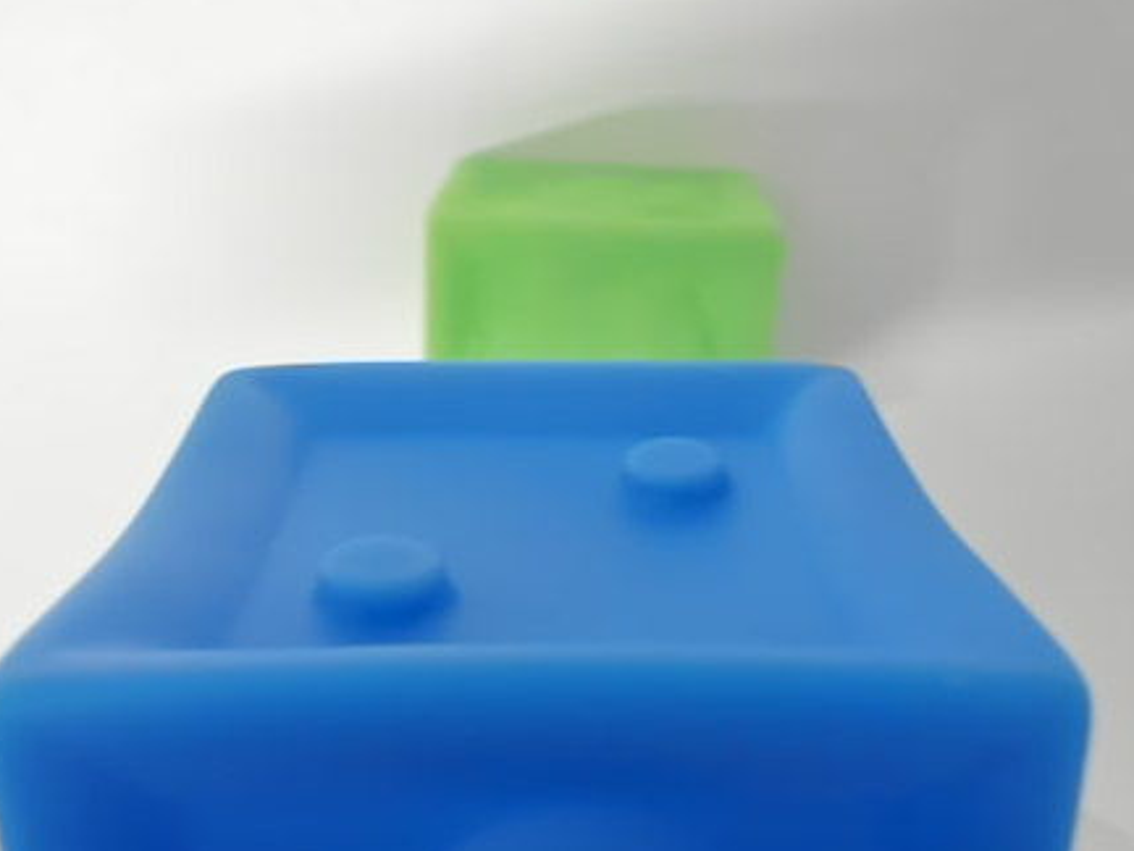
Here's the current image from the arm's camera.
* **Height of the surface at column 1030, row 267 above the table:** 0.0 cm
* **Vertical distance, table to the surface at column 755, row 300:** 5.1 cm
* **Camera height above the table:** 24.5 cm
